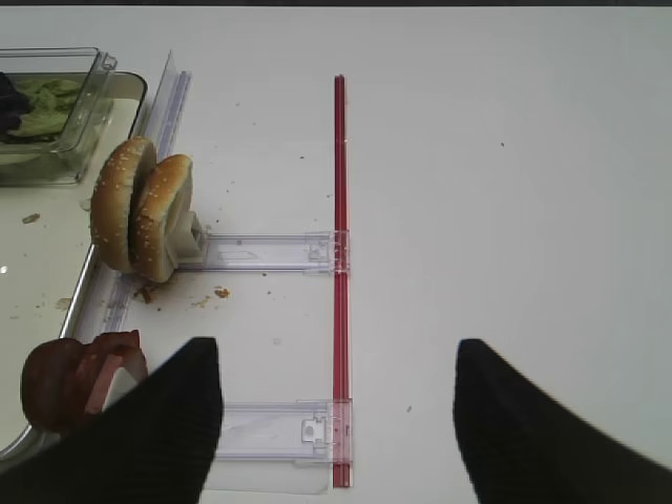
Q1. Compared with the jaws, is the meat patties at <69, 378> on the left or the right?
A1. Pretty sure it's left.

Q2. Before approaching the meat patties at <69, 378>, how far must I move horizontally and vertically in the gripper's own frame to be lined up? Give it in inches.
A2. It's 5.9 inches to the left and 4.2 inches down in the gripper's frame.

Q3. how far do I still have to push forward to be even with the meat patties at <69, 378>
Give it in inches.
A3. 5.6 inches from the fingertips.

